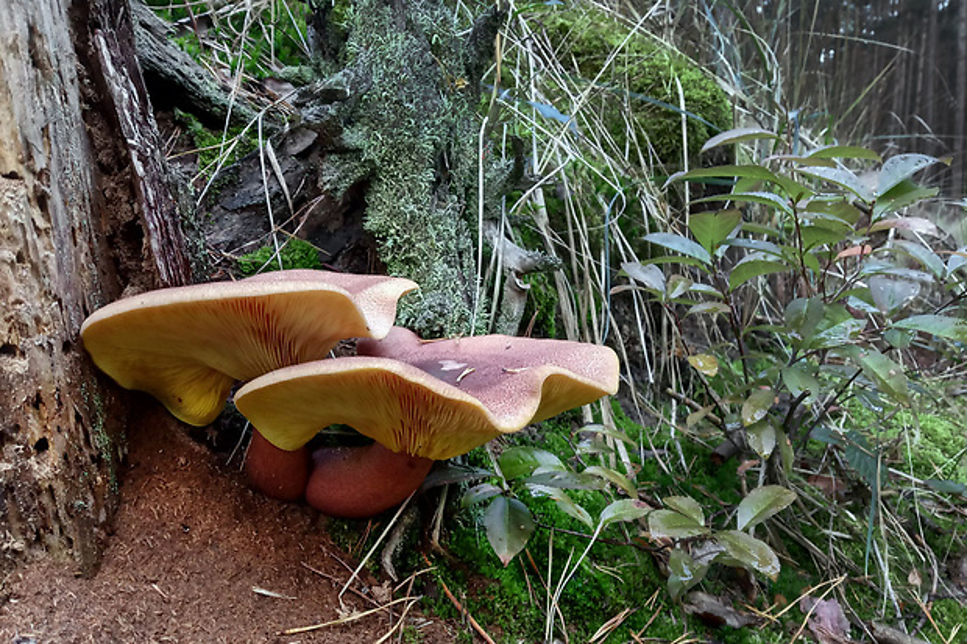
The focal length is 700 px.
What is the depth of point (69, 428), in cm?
19.9
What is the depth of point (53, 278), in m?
0.199
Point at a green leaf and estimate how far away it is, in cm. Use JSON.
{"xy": [744, 175], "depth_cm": 24.8}
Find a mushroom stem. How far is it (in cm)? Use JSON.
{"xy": [362, 479], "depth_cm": 22.4}
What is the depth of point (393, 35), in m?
0.309
